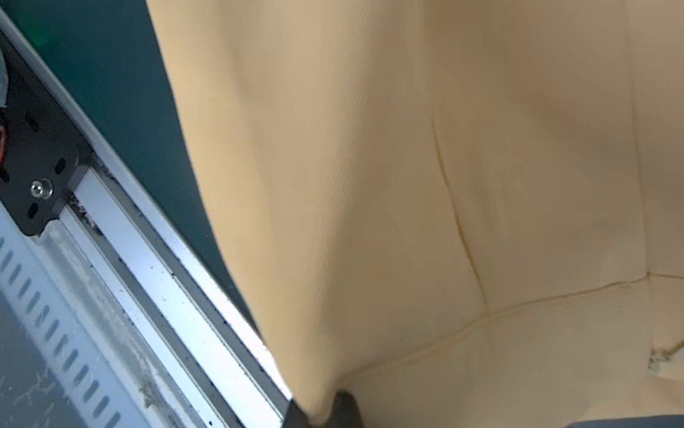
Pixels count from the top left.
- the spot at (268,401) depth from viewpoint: 26.5 centimeters
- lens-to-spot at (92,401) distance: 30.4 centimeters
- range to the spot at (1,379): 33.0 centimeters
